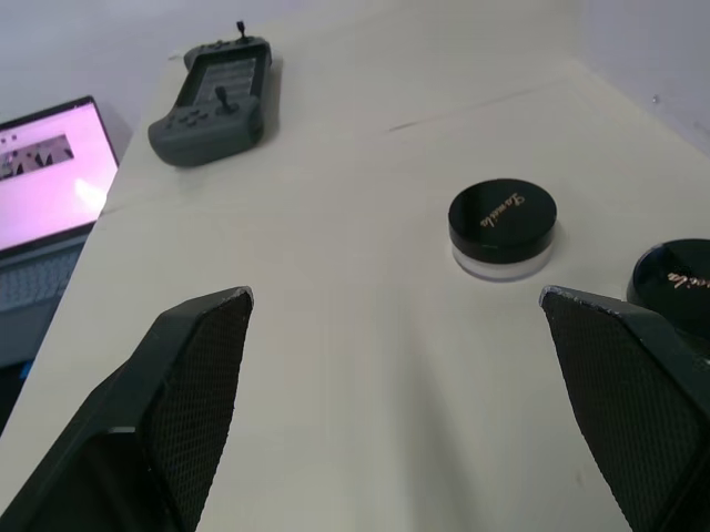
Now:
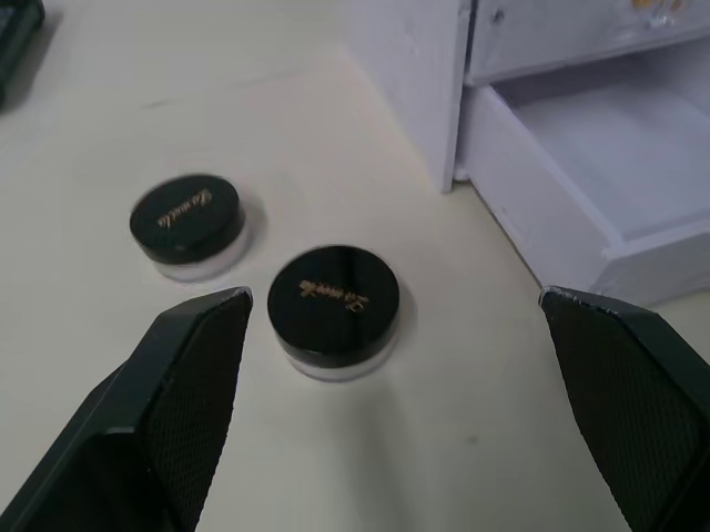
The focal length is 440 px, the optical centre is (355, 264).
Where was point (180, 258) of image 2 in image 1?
[496, 247]
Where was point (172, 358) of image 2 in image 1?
on the gripper
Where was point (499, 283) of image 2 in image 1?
out of view
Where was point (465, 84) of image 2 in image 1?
out of view
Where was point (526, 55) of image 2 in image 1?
out of view
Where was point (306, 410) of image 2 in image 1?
hidden
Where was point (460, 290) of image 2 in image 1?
out of view
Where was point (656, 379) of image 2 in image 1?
on the gripper
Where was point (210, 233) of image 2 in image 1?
[523, 222]
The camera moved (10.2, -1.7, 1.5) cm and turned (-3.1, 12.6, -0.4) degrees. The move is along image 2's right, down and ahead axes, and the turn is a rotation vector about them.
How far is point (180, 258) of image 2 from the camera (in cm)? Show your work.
Same point in image 1: (496, 247)
Lens distortion: small
Corrected for the turn = (496, 247) rotated by (3.1, -12.6, 0.4) degrees = (395, 225)
Parallax in x = 395 - 180 = 215 px
Pixels from centre = 395 - 355 = 40 px
Depth = (focal length * move right - pixels from centre * move ahead) / parallax = (440 * 10.2 - 40 * 1.5) / 215 = (4488 - 60) / 215 = 4428 / 215 = 20.6 cm
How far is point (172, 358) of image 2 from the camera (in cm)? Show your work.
Same point in image 1: it moves with the camera, so can't triangulate
Estimated depth ≈ 6.3 cm
